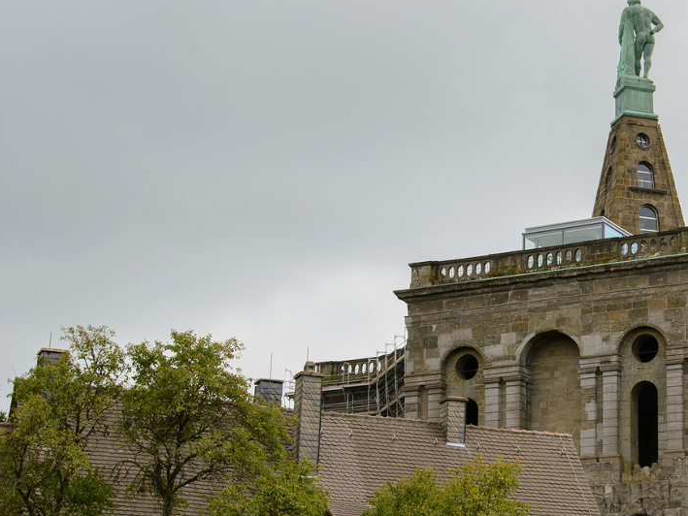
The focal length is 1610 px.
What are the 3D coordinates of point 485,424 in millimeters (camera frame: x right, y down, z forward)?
(4597, 5431, 52150)

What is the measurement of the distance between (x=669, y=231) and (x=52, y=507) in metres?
25.1

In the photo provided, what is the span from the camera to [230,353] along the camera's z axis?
31.3 meters

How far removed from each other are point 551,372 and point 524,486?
49.6 ft

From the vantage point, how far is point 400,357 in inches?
2308

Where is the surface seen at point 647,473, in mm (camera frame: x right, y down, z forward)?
(9057, 6477, 47313)

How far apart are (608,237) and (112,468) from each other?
84.1ft

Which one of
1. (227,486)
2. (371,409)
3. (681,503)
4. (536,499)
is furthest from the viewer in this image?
(371,409)

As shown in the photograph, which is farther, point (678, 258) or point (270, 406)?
point (678, 258)

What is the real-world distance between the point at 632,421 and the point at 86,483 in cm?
2354

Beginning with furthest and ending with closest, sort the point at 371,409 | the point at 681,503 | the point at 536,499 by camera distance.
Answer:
the point at 371,409 → the point at 681,503 → the point at 536,499

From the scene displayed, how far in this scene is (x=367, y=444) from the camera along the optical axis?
37087 millimetres

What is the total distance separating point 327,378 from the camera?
64240 mm

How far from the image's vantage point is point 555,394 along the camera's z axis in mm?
51255

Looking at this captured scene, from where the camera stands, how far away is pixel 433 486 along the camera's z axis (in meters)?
31.4

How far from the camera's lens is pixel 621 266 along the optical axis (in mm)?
50234

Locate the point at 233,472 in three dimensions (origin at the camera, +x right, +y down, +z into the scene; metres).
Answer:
(-2.14, 4.22, 31.93)

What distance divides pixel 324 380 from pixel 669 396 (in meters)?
18.8

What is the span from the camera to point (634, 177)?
62.6 metres

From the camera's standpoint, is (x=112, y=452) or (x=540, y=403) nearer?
(x=112, y=452)

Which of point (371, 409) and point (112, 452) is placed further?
point (371, 409)

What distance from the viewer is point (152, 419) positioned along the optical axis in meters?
30.9

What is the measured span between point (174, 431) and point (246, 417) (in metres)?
1.42
